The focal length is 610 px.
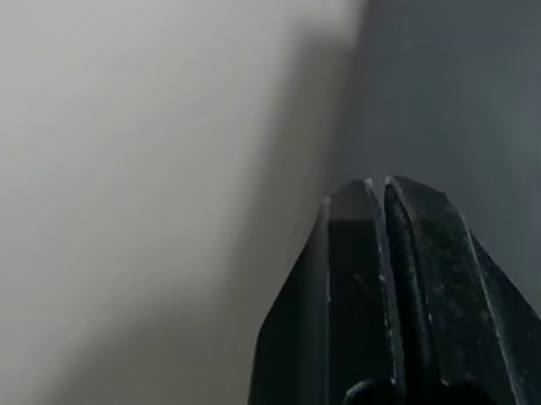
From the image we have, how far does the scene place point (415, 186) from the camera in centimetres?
8.2

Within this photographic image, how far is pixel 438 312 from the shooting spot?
0.206 feet

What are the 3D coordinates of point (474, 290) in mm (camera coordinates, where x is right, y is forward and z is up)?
(22, 65, -10)

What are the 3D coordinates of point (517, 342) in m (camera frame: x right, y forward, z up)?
(0.025, 0.061, -0.014)

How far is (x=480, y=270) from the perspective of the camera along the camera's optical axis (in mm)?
68

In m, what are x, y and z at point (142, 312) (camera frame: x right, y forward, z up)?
(-0.026, 0.130, -0.022)

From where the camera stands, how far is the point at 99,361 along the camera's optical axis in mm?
124

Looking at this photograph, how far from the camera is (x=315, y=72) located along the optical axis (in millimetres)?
160

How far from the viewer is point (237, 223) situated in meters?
0.14

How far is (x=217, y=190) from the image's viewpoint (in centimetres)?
14.6

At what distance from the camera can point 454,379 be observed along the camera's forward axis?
5.7cm

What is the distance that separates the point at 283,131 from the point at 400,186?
7.4 cm

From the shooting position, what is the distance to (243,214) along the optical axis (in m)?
0.14
